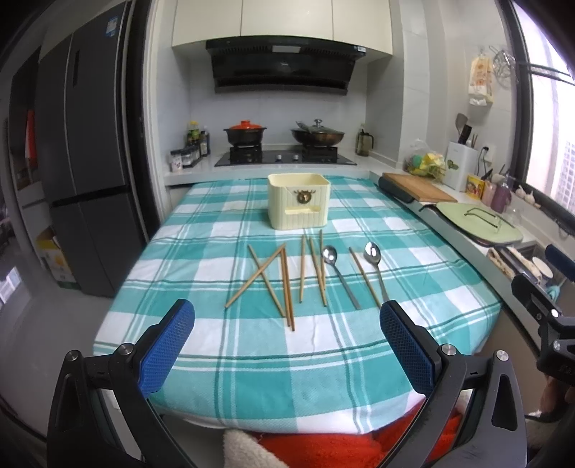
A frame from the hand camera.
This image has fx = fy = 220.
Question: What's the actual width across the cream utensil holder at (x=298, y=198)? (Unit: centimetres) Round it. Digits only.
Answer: 16

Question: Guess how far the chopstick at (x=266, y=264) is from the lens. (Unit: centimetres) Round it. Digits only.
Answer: 46

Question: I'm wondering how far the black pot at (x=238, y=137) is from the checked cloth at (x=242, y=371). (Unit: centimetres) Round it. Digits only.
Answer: 114

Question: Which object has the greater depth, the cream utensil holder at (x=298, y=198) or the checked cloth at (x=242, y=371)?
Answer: cream utensil holder

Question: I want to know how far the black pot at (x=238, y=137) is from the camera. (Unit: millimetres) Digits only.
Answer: 1108

